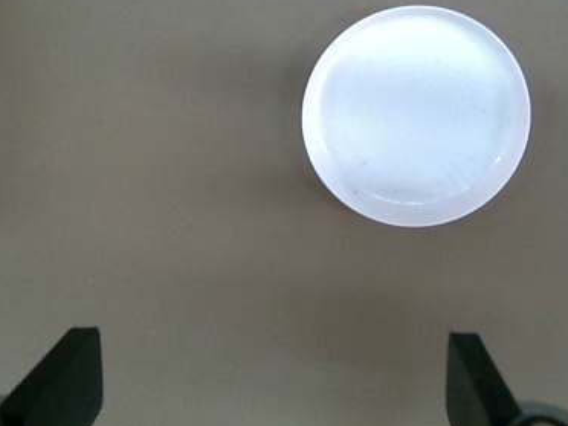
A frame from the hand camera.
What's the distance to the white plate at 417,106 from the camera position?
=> Around 492 mm.
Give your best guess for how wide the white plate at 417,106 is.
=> 185 mm, roughly.
